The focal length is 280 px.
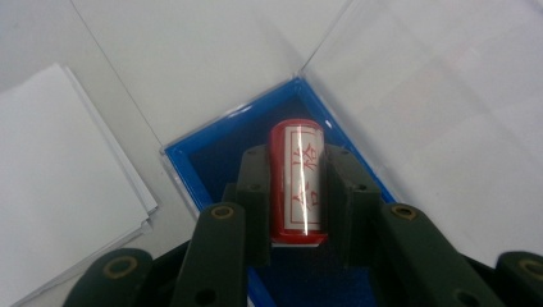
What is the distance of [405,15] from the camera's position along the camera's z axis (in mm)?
193

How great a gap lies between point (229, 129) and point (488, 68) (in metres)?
0.178

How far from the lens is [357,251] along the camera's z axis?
0.246 ft

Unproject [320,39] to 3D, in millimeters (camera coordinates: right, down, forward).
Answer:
(33, -75, 181)

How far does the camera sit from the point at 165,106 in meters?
0.159

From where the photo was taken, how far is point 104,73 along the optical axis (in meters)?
0.162

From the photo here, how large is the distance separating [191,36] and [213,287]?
0.164m

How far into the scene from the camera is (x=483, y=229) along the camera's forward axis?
0.500 feet

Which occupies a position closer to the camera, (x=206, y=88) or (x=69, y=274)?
(x=69, y=274)

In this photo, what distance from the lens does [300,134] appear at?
96mm

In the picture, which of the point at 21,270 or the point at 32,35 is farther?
the point at 32,35

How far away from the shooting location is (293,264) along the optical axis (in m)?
0.125

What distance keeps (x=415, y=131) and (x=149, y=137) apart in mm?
154

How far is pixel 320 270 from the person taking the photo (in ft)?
0.411

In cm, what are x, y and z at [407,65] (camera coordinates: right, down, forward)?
(8.9, -5.7, 18.0)

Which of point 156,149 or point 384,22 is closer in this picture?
point 156,149

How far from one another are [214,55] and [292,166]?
0.362 ft
